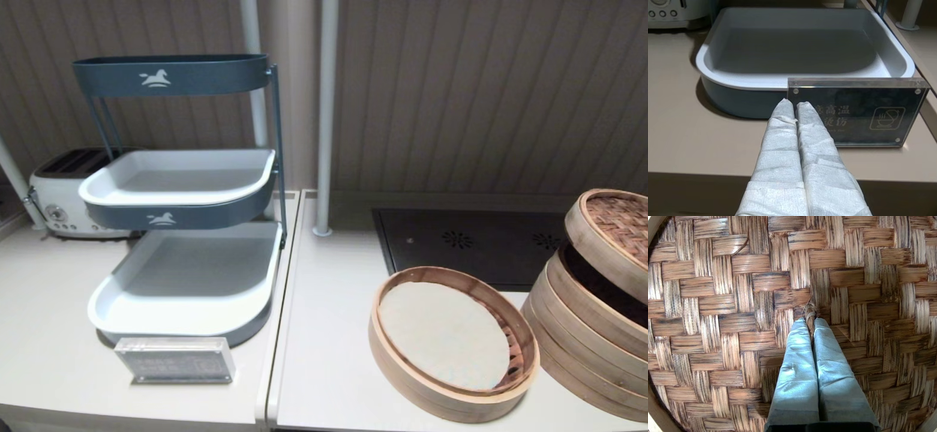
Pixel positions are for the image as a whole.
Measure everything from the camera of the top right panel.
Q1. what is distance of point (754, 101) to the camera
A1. Looks like 37.4 centimeters.

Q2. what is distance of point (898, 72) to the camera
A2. Looks like 45.3 centimeters.

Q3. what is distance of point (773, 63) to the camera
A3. Looks like 51.5 centimeters.

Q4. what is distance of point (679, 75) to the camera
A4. Looks like 47.1 centimeters.

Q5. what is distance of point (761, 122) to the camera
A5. Looks like 38.5 centimeters.

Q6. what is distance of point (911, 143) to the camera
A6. Looks like 37.2 centimeters.

